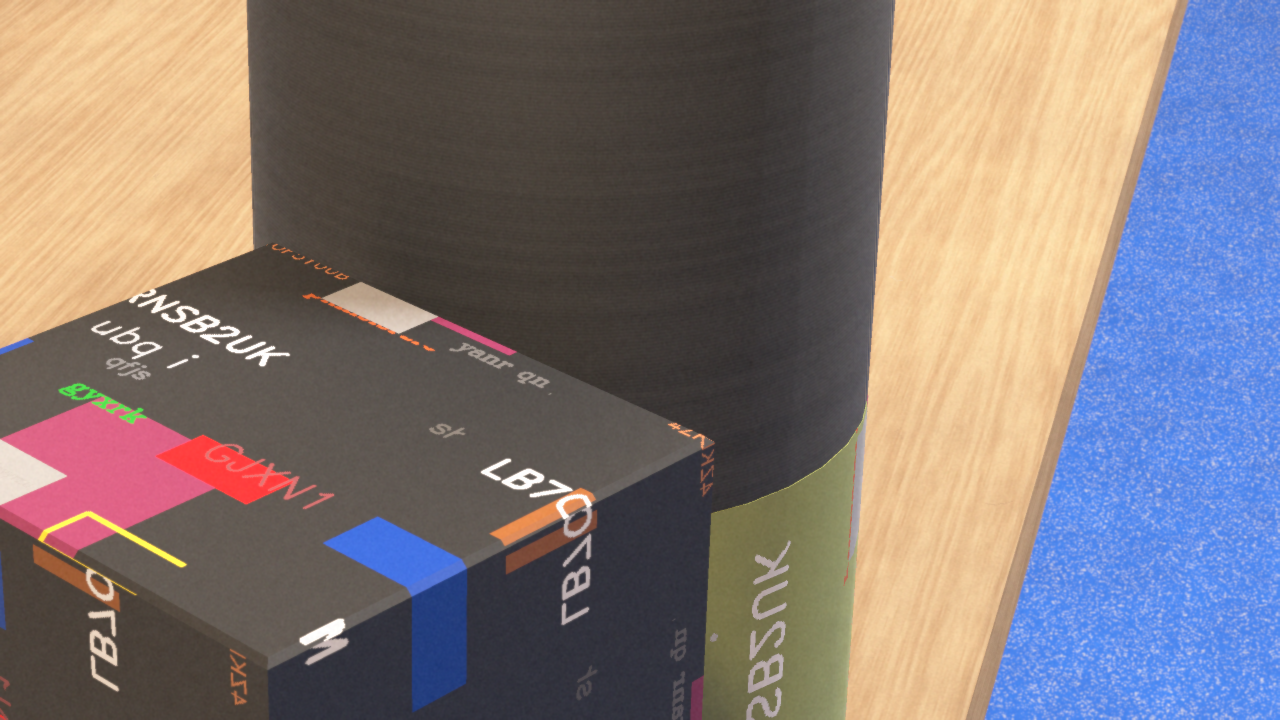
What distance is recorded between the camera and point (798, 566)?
1.439ft

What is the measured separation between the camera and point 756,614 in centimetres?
43.6

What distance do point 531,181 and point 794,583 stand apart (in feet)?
0.25

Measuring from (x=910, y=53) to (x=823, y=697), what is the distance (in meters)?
0.57

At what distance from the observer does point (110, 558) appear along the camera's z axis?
33.0 cm

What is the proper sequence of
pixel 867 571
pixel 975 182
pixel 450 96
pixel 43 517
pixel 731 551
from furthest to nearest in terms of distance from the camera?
pixel 975 182 → pixel 867 571 → pixel 731 551 → pixel 450 96 → pixel 43 517

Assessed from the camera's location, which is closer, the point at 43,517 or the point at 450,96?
the point at 43,517

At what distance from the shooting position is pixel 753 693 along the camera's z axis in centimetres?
44.2

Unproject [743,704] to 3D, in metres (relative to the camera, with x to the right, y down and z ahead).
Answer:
(0.014, 0.048, 0.441)

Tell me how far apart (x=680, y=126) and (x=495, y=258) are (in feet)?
0.10

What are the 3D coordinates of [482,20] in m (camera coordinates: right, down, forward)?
(-0.019, -0.042, 0.387)

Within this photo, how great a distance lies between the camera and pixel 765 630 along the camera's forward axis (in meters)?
0.44

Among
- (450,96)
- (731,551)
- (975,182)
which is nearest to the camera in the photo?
(450,96)

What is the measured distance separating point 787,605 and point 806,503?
15 mm

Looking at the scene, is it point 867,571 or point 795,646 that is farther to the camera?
point 867,571

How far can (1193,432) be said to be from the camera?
2.53 metres

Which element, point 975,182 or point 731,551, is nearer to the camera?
point 731,551

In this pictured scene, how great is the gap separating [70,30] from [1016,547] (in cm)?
40.7

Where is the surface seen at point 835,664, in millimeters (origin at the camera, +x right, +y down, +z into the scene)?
(28, 44, 460)

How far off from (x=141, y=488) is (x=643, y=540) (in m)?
0.06

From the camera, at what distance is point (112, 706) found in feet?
1.10

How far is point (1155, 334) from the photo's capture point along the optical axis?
2.69 meters

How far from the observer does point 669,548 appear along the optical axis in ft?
1.18
